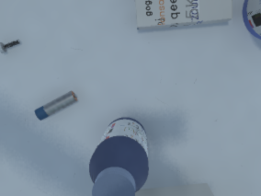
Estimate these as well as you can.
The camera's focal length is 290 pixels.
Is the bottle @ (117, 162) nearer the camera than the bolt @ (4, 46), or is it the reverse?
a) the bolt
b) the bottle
b
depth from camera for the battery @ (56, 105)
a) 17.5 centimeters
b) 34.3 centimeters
b
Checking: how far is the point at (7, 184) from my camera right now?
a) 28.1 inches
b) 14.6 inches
b
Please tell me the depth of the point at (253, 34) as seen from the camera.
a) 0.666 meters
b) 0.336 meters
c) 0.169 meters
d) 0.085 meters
b
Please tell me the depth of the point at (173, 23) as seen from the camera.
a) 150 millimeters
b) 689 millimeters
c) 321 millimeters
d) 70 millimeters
c
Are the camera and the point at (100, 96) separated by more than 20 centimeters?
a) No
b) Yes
b
